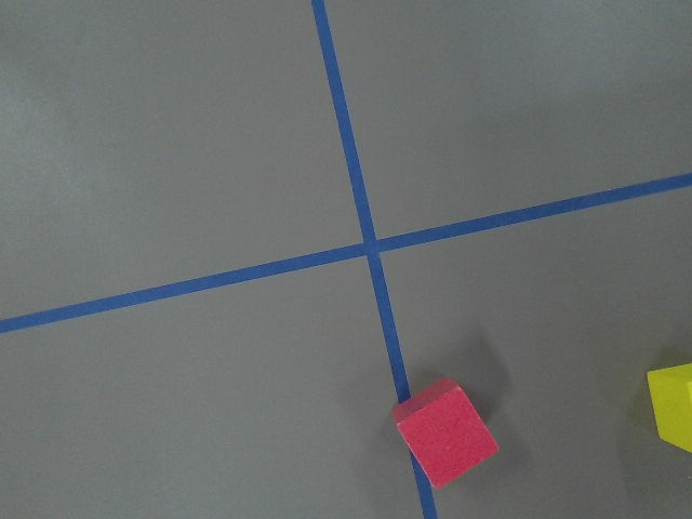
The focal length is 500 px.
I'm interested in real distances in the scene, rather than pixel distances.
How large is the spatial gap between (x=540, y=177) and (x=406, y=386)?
195 millimetres

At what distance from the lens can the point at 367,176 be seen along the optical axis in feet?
1.302

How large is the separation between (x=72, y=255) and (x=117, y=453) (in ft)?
0.517

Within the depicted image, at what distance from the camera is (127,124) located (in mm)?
401

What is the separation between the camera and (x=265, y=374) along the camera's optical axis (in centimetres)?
38.8

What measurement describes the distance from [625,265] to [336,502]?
0.947ft

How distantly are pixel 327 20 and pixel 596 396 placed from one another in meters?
0.364

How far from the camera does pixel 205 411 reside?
1.269ft

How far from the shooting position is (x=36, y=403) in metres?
0.388

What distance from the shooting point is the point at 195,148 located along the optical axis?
0.399 metres

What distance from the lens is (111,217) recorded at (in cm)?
39.6

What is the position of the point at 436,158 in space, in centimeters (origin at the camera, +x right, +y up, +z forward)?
(7.1, 8.2, 39.7)

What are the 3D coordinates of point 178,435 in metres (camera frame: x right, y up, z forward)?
(-0.128, -0.134, 0.386)

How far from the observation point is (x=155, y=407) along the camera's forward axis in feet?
1.270

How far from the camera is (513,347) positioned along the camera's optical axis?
1.274 feet

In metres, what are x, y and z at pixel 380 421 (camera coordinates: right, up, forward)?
(0.026, -0.123, 0.386)

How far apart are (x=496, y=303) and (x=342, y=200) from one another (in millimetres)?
145

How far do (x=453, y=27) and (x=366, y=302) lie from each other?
232 millimetres
